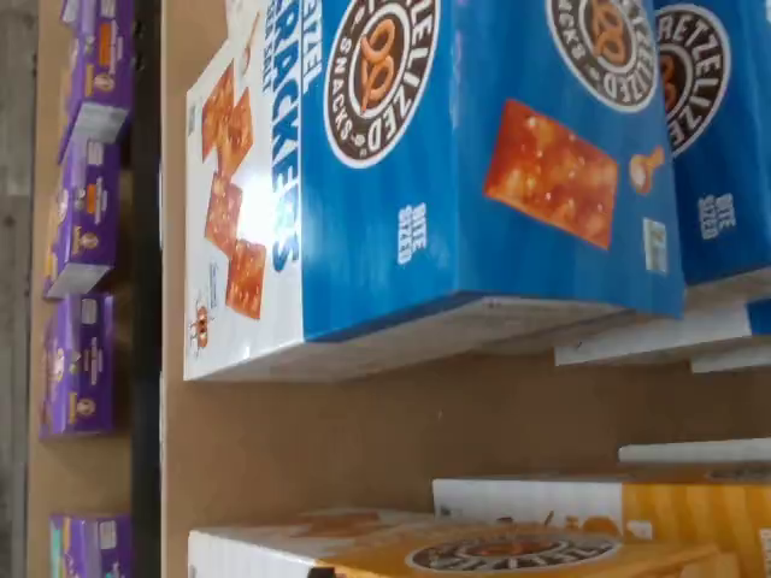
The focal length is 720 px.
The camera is 33 centimetres above the shelf.
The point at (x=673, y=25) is 19 centimetres above the shelf.
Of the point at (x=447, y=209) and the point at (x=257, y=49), the point at (x=257, y=49) is lower.
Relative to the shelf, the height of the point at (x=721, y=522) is 17 centimetres.
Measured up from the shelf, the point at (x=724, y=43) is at 20 centimetres.
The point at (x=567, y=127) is 22 centimetres above the shelf.
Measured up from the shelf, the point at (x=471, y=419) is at 0 centimetres.
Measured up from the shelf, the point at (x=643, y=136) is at 22 centimetres.
